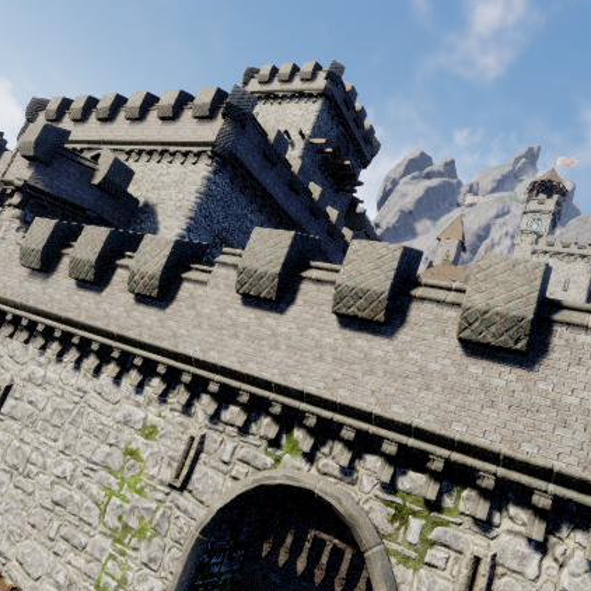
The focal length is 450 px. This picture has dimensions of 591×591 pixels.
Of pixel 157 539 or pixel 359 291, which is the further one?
pixel 157 539

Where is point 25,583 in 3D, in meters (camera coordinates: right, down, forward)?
(-7.29, 7.92, 12.70)

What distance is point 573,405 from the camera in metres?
7.37

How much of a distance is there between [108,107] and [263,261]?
85.3 feet

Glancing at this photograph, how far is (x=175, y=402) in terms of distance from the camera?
12.6 meters

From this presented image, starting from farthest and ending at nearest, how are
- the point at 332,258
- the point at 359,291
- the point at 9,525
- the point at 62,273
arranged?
1. the point at 332,258
2. the point at 62,273
3. the point at 9,525
4. the point at 359,291

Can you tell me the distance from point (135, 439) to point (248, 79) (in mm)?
44013

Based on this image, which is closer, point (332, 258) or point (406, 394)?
point (406, 394)

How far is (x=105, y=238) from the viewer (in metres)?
15.5

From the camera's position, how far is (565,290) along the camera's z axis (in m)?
69.7

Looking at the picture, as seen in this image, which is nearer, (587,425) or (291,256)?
(587,425)

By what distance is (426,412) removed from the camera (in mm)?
8649

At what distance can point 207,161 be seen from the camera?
1049 inches

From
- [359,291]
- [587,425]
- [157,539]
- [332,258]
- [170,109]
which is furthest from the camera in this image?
[332,258]

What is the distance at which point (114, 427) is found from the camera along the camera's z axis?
13437 millimetres

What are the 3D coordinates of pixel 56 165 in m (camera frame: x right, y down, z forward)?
(-12.14, -6.56, 26.02)

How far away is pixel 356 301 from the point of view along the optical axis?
10.1 metres

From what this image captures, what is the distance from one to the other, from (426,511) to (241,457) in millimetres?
4697

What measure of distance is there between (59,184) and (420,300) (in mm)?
22643

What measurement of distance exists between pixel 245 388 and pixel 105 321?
5.94 meters

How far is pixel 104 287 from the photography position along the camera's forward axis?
1539 centimetres

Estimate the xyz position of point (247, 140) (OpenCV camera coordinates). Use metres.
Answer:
(-2.57, -8.79, 27.46)

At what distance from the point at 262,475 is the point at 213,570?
3331mm
